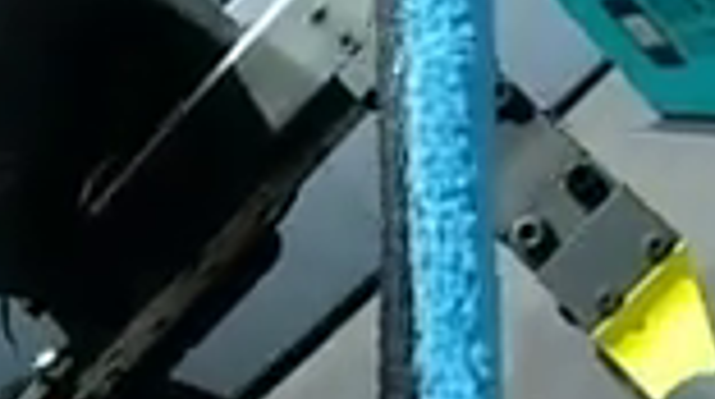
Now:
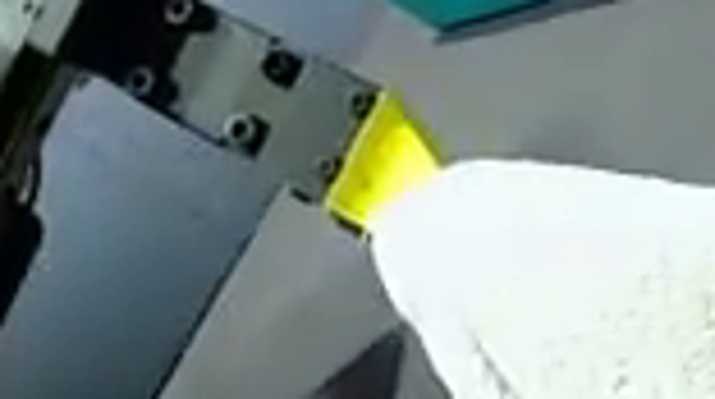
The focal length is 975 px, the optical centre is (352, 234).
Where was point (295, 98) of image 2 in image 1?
[593, 221]
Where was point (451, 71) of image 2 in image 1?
[669, 164]
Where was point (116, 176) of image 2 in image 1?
hidden
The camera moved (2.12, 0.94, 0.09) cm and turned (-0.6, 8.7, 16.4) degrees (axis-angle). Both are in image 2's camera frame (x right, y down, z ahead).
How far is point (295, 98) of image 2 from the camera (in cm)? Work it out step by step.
In image 1: (593, 221)
Lens distortion: small
With the camera's turn undone = (593, 221) rotated by (0.6, -8.7, -16.4) degrees = (428, 166)
Parallax in x = 428 - 295 = 133 px
Pixels from centre = 428 - 352 = 76 px
Depth = (focal length * move right - pixels from centre * move ahead) / parallax = (975 * 2.12 - 76 * 0.09) / 133 = (2067 - 6.84) / 133 = 2060.16 / 133 = 15.5 cm
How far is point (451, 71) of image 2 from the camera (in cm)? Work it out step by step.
In image 1: (669, 164)
Lens distortion: too large to triangulate
Depth: about 59.7 cm
